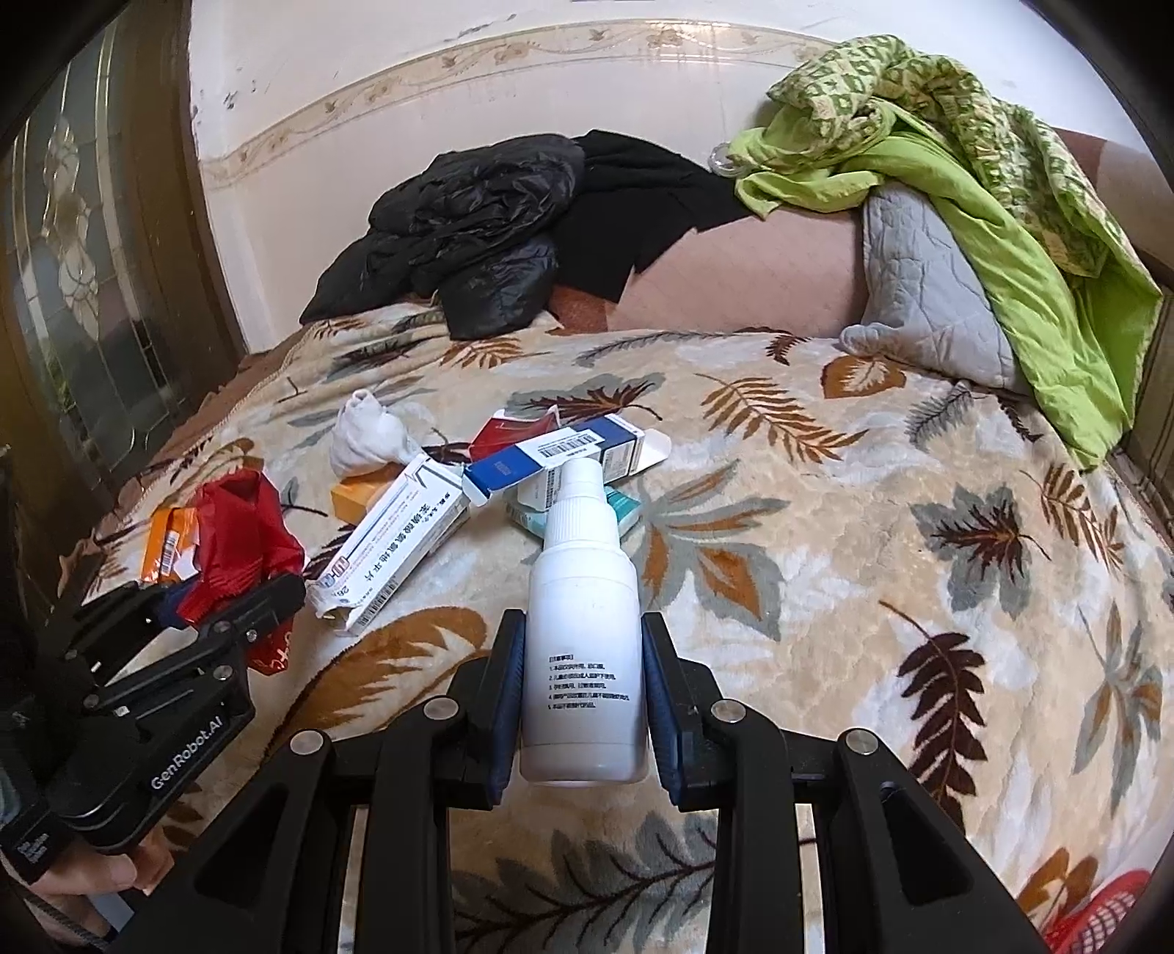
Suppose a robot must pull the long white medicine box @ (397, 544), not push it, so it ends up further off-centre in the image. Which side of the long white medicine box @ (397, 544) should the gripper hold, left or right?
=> Left.
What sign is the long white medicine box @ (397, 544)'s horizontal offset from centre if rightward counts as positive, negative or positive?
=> Negative.
